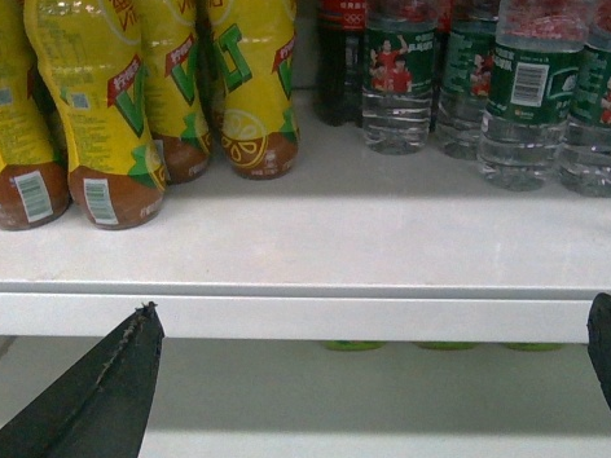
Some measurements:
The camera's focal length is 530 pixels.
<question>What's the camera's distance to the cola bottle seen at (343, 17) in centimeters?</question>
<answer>48.3 centimetres.</answer>
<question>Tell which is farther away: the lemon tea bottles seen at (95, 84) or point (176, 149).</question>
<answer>Point (176, 149).</answer>
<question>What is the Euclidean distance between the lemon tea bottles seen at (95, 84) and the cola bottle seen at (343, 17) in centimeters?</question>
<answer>25.3 centimetres.</answer>
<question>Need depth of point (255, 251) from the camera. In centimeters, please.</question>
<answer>36.4 centimetres.</answer>
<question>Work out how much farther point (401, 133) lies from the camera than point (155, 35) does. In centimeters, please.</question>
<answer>10.5 centimetres.</answer>
